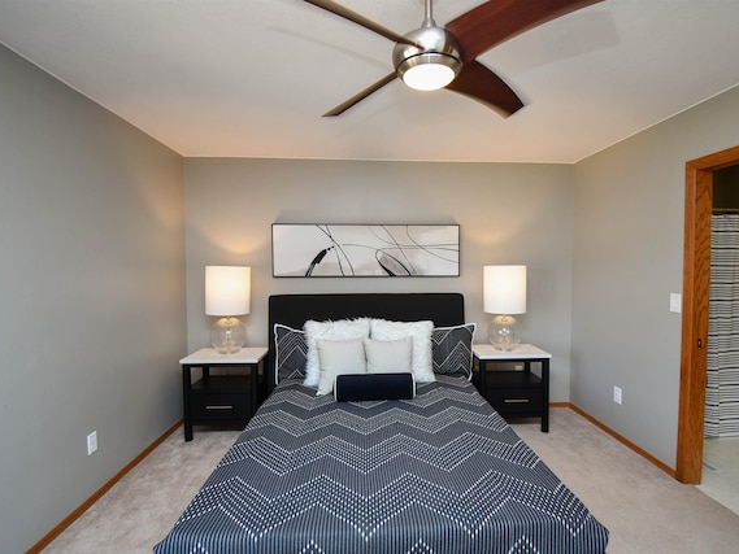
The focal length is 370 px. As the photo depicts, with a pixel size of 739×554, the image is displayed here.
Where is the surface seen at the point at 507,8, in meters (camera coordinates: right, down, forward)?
(0.38, -0.74, 1.01)

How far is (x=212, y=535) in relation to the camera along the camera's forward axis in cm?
130

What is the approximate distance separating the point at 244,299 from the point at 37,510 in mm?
1691

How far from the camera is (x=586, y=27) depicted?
154 cm

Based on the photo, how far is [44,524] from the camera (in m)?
1.98

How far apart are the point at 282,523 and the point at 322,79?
6.71ft

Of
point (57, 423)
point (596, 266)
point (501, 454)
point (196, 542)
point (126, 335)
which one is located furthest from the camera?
point (596, 266)

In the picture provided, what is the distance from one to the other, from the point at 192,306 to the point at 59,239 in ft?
4.93

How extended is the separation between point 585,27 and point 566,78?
44 cm

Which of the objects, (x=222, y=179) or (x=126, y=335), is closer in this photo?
(x=126, y=335)

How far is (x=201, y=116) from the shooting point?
2557 mm

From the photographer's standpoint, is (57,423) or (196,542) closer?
(196,542)

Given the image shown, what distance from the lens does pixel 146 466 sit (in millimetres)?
2709

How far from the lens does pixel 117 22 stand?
5.26 feet

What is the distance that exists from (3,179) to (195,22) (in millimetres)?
1142

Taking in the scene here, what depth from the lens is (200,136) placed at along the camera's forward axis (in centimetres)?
296

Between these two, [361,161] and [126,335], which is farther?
[361,161]

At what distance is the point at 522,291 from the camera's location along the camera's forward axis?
311cm

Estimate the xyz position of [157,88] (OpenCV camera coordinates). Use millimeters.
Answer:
(-1195, -1068, 2187)

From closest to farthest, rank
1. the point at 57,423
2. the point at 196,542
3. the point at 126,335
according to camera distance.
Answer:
the point at 196,542
the point at 57,423
the point at 126,335

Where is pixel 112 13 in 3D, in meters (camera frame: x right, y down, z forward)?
(-1.02, -1.05, 1.55)

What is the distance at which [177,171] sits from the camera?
3.37 m

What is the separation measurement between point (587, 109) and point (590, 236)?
1327 millimetres
